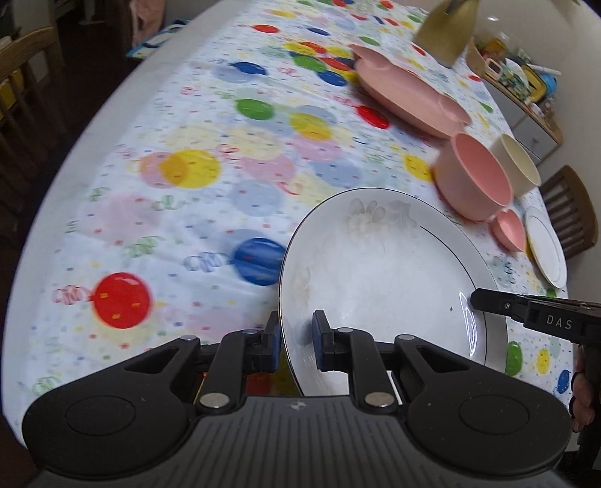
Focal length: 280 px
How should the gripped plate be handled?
Hold it firmly by the rim
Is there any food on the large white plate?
No, it has no food
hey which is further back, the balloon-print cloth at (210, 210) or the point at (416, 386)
The balloon-print cloth at (210, 210), I'd say.
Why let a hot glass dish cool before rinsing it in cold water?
Sudden cooling can crack it
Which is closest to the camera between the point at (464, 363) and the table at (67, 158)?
The point at (464, 363), I think.
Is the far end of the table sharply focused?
No, it's slightly blurry
